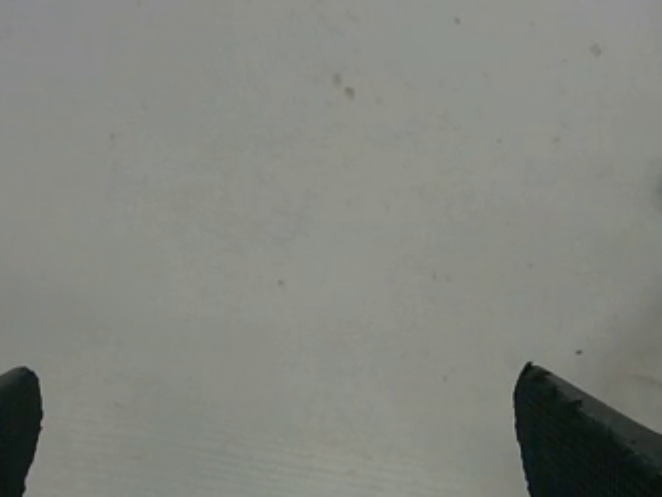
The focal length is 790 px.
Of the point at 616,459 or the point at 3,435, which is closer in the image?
the point at 616,459

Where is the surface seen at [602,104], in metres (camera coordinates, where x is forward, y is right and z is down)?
(0.520, 0.176, -0.093)

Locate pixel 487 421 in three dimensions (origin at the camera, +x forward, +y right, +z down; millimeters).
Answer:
(416, 83, 92)

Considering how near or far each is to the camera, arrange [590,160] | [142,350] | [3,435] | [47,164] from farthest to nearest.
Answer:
[590,160], [47,164], [142,350], [3,435]

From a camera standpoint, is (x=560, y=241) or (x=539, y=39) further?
(x=539, y=39)

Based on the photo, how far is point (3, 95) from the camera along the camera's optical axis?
433 mm

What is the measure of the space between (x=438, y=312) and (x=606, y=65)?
22.3 centimetres

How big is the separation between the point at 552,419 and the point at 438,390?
0.968ft

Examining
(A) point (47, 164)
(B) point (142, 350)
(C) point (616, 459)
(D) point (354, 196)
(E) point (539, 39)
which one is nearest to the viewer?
(C) point (616, 459)

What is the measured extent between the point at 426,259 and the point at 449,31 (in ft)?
0.536

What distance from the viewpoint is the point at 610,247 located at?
0.477m

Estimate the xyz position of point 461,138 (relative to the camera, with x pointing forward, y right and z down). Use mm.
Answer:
(486, 79, -66)

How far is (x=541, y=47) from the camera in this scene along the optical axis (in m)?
0.529

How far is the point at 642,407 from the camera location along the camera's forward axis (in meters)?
0.439

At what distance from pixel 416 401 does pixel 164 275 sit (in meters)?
0.148

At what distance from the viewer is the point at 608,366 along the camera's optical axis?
445 mm

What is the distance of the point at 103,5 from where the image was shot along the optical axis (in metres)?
0.470

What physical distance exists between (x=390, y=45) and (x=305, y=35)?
0.054 m

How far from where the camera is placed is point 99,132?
1.430ft

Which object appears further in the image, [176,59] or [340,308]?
[176,59]

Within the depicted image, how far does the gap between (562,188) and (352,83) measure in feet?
0.469

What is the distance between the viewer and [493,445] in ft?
1.350

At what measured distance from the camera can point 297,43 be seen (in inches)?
19.23
